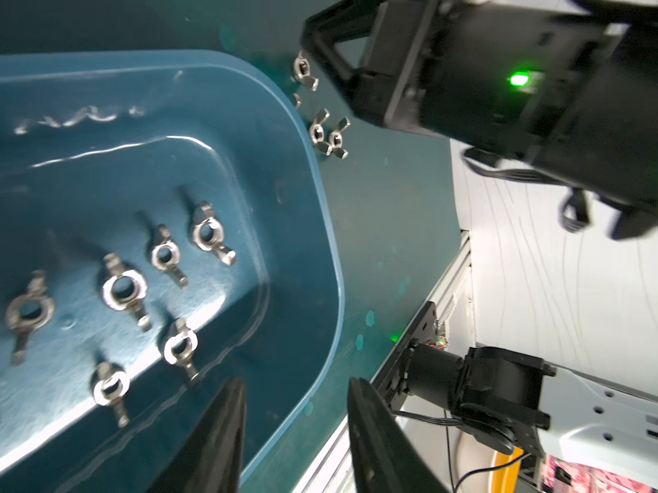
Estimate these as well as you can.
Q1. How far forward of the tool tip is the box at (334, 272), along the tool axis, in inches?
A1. About 3.0 in.

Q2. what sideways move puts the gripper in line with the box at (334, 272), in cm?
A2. My estimate is 2.1 cm to the right.

